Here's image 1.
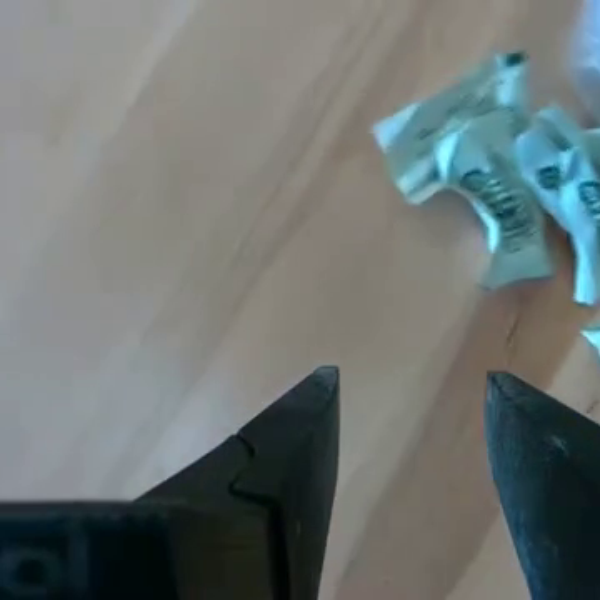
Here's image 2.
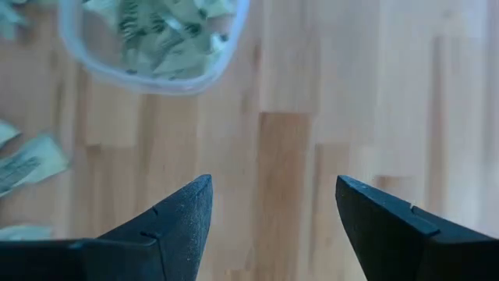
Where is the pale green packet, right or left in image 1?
right
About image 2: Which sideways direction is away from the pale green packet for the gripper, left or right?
right
